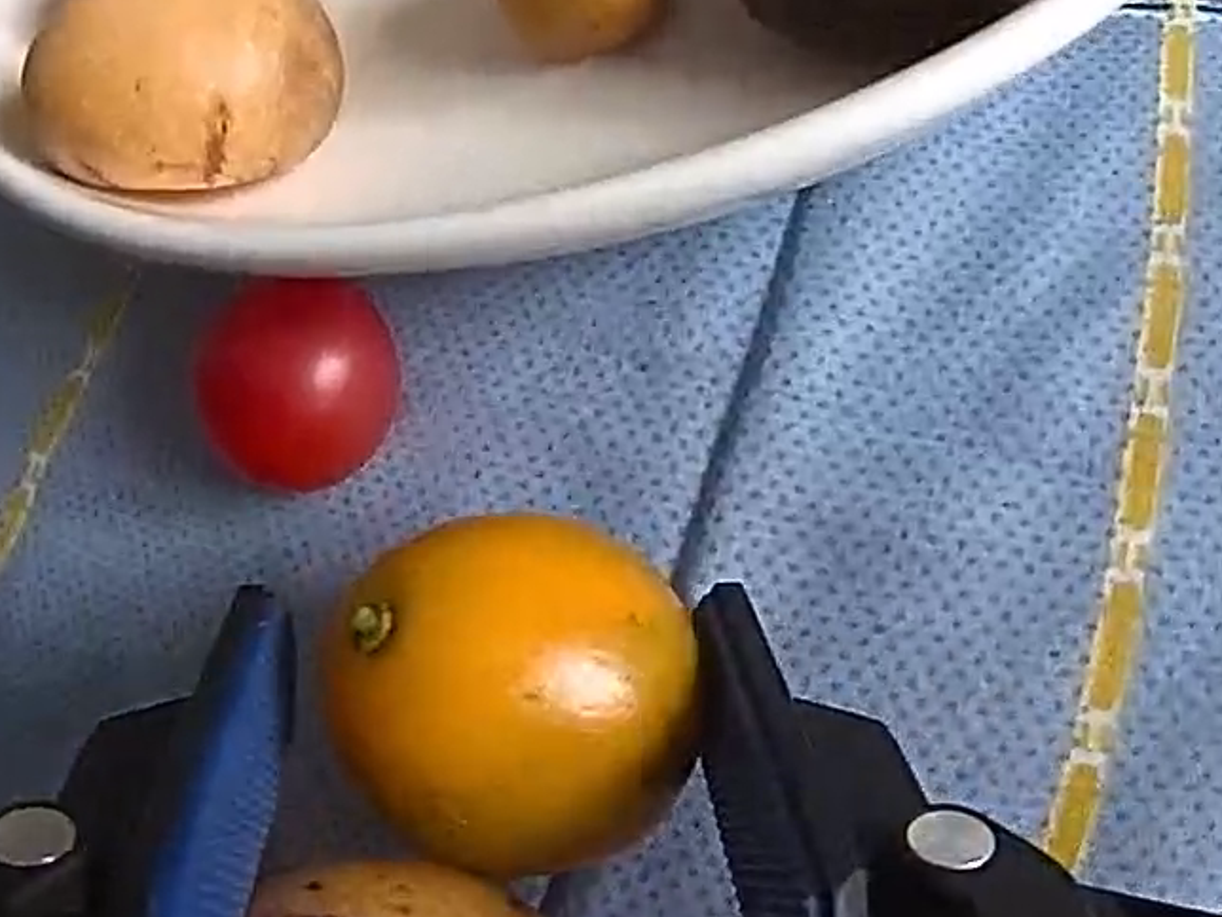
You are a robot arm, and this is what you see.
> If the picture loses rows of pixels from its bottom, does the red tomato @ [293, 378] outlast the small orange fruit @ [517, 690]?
yes
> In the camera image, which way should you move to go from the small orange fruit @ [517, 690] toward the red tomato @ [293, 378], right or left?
left
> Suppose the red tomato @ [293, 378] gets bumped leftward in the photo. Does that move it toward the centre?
no
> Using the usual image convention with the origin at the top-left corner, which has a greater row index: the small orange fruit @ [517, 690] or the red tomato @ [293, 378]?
the small orange fruit
